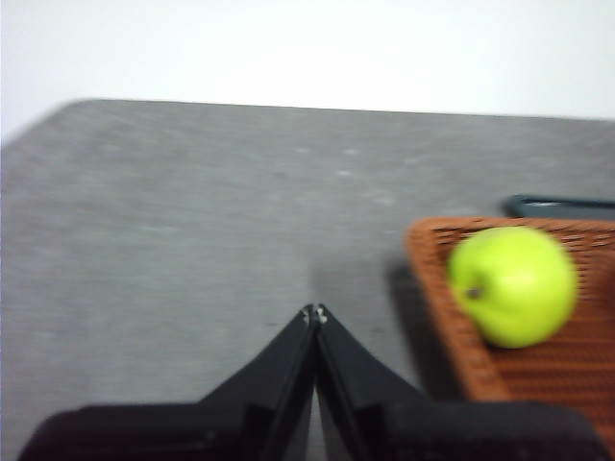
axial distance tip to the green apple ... 10.3 centimetres
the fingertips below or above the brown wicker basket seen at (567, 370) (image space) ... Above
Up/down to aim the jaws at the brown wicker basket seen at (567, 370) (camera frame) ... Down
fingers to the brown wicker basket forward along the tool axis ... 10.9 centimetres
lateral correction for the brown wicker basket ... Right
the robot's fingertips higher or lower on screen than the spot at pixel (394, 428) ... Higher
